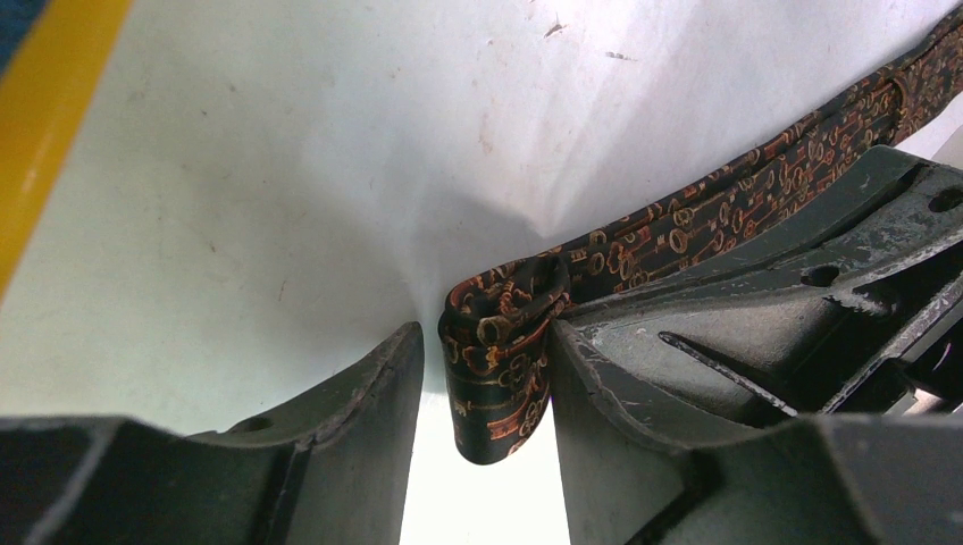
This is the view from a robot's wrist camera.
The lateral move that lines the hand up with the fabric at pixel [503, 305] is 0.008 m to the right.
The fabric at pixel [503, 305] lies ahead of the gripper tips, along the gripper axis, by 0.007 m.
